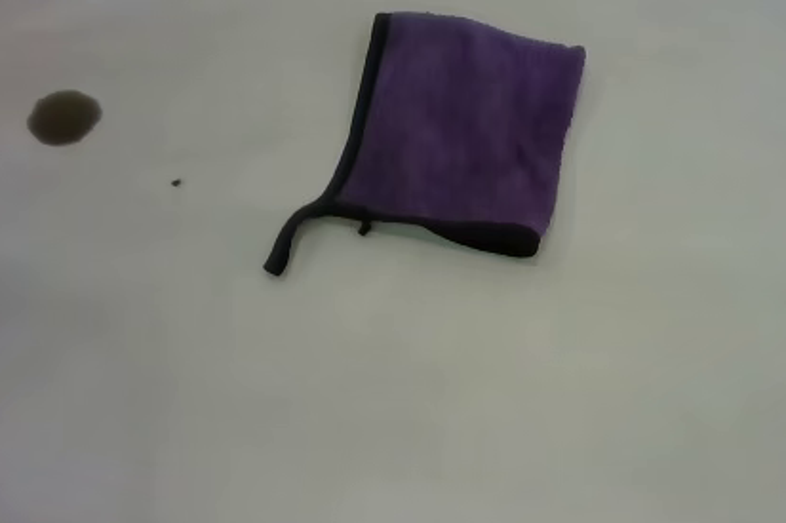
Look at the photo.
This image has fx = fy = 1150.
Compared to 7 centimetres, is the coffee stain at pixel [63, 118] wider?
No.
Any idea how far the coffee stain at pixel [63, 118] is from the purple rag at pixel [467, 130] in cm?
Roughly 20.4 centimetres.
